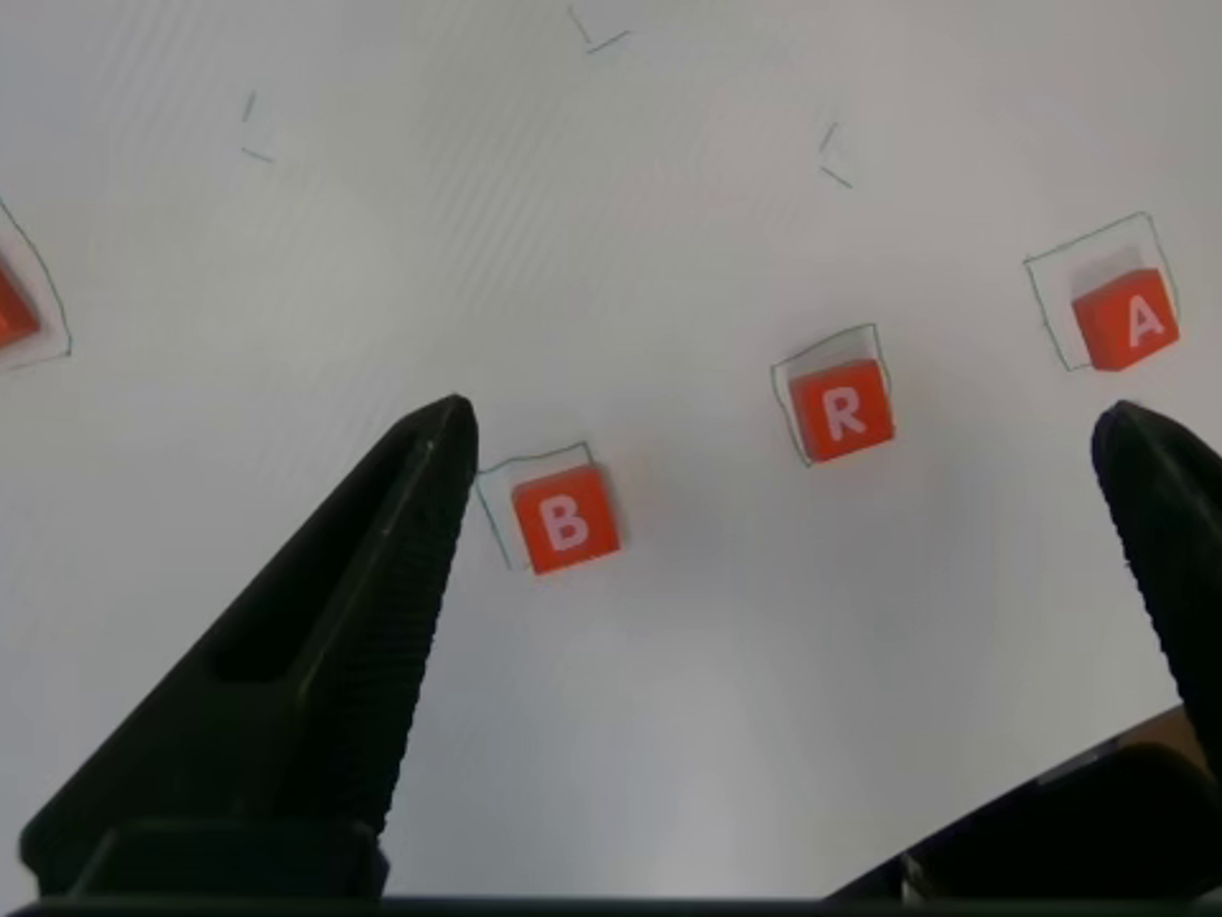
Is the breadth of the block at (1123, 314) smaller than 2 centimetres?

no

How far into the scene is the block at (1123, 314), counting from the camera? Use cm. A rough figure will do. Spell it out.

thirty centimetres

